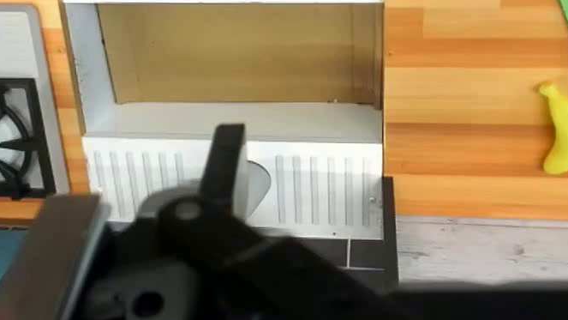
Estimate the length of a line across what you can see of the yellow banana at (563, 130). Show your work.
True span ≈ 8.2 cm
Edge pixels: (561, 90), (567, 172)
Span in pixels = √((567 - 561)² + (172 - 90)²) = 82 px
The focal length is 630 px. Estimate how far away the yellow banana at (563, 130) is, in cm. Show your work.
Depth = focal length · true span / span in pixels = 630 · 8.2 / 82 = 63.0 cm
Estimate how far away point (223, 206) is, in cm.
11.9
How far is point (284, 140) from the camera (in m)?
0.668
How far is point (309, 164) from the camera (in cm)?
67.3
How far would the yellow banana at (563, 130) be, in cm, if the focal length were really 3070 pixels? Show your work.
Depth = focal length · true span / span in pixels = 3070 · 8.2 / 82 = 307.0 cm
